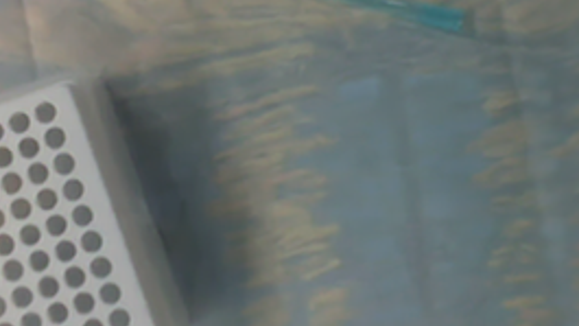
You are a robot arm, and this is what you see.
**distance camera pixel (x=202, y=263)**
Approximately 43.8 cm.

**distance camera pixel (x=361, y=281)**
Approximately 43.8 cm.

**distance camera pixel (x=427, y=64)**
Approximately 43.2 cm.

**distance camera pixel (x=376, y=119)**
Approximately 43.3 cm.

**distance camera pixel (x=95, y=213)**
Approximately 38.0 cm.

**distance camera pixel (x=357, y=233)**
Approximately 43.7 cm.

